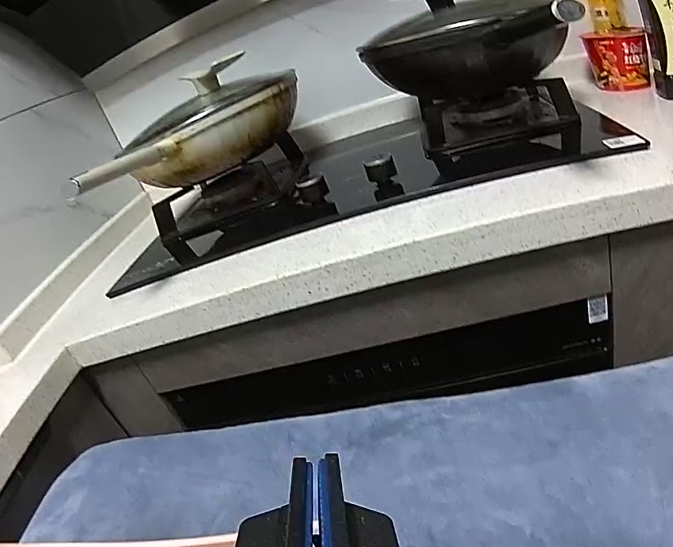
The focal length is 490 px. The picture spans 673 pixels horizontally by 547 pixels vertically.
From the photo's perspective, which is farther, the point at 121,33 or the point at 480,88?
the point at 121,33

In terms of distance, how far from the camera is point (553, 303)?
501 mm

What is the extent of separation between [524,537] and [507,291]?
30.2 cm

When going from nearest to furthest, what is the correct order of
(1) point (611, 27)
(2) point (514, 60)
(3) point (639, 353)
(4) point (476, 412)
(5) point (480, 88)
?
(4) point (476, 412), (3) point (639, 353), (2) point (514, 60), (5) point (480, 88), (1) point (611, 27)

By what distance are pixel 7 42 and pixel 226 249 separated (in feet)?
2.238

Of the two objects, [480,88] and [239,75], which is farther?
[239,75]

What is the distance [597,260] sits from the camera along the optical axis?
0.470m

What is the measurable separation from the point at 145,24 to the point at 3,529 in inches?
35.44

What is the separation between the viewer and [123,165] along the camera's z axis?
53.6 cm

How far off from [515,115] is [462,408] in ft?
1.597

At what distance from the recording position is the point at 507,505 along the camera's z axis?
0.261 meters

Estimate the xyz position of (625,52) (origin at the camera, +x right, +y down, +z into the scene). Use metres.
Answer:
(0.494, -0.402, 0.686)

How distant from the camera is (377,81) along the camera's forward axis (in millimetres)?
958

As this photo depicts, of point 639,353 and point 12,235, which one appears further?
point 12,235

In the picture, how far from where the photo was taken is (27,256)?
72.1cm

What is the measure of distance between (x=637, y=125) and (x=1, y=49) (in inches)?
42.81

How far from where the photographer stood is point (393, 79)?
0.658 metres

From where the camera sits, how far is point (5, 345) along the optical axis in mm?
617

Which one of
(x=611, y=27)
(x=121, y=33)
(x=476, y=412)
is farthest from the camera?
(x=121, y=33)

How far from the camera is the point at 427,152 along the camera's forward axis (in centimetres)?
67.9

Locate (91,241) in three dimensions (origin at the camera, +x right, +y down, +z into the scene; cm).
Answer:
(-47.3, -7.5, 88.0)

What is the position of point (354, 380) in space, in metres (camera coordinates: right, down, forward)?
(0.022, 0.130, 0.591)

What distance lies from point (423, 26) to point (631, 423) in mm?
519
